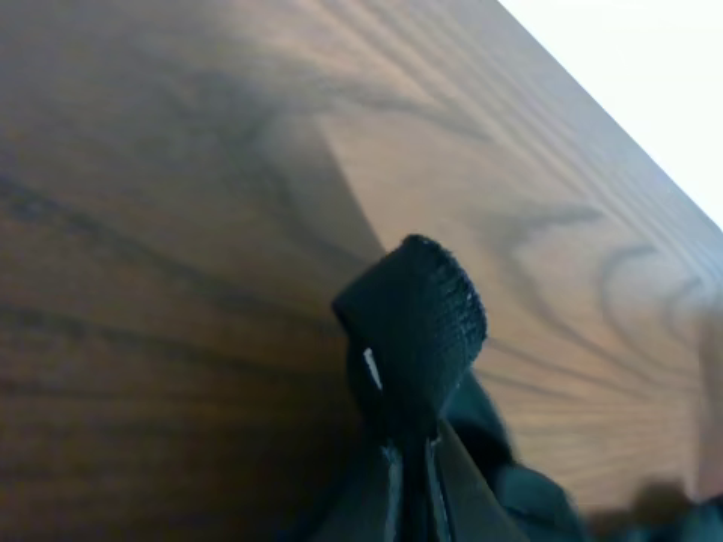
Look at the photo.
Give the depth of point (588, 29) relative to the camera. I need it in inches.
8.1 inches or so.
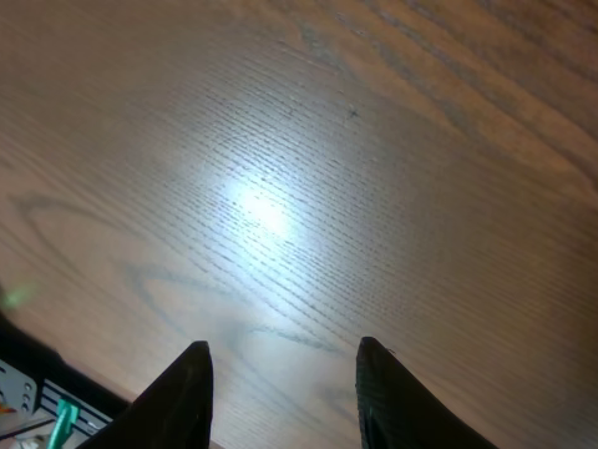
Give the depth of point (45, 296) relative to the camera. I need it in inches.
14.8 inches or so.
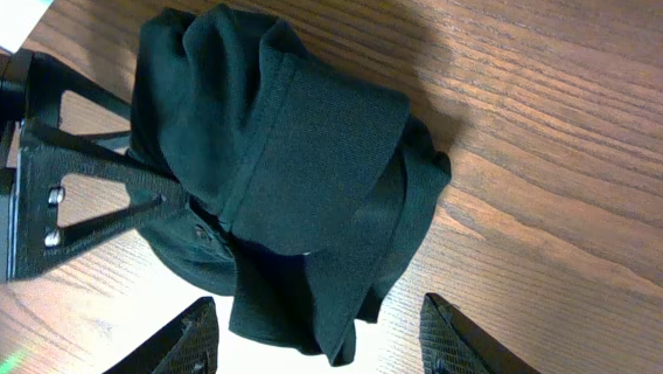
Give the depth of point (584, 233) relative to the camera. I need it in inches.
9.8 inches or so.
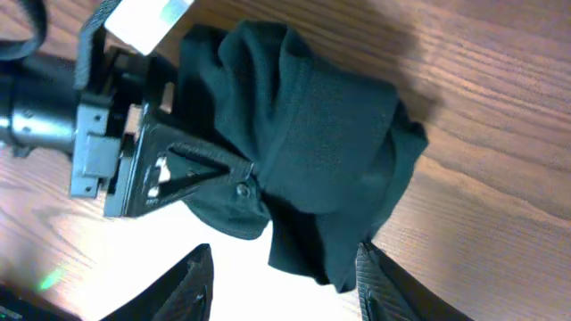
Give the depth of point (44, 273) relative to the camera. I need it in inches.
15.7 inches or so.
